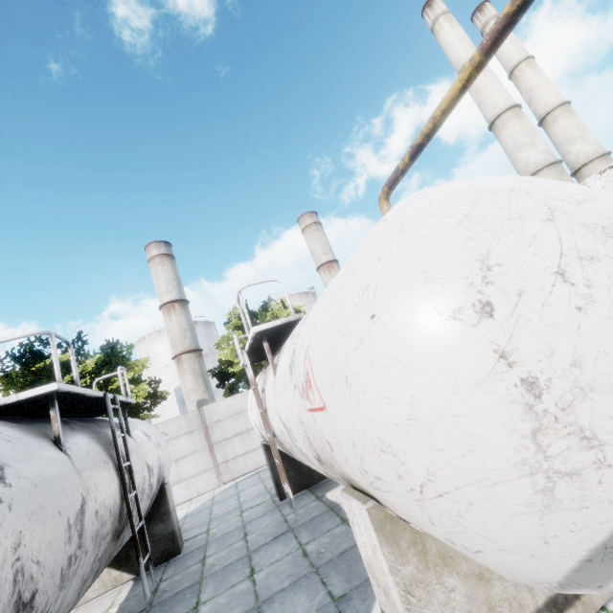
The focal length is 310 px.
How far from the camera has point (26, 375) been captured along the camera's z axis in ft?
46.9

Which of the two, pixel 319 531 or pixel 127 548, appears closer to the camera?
pixel 319 531

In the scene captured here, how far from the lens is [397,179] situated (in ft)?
10.5

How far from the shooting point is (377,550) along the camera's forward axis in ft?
8.40

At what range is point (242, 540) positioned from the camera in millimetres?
7410

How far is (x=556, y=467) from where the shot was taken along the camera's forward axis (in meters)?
1.49

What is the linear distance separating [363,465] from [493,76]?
121 ft

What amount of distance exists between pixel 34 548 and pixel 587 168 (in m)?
40.0

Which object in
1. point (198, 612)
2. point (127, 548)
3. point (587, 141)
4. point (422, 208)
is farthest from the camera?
point (587, 141)

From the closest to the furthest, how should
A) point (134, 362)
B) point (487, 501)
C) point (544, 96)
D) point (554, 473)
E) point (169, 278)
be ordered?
point (554, 473) → point (487, 501) → point (134, 362) → point (544, 96) → point (169, 278)

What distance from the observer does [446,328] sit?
5.61ft

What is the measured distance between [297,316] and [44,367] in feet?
48.4

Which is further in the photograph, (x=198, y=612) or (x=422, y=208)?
(x=198, y=612)

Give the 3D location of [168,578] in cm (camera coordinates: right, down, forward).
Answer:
(-312, 614, 691)

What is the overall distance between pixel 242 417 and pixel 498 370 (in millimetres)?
15588

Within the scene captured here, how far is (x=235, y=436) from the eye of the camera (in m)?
15.2

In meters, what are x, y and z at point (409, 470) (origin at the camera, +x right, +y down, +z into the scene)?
(0.61, 0.97, 1.81)

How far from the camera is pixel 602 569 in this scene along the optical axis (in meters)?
1.63

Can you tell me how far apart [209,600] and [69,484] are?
3.69 metres

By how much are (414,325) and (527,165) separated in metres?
32.0

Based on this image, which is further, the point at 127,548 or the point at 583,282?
the point at 127,548

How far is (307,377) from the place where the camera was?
122 inches

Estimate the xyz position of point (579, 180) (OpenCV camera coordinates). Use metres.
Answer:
(25.40, -11.70, 28.47)
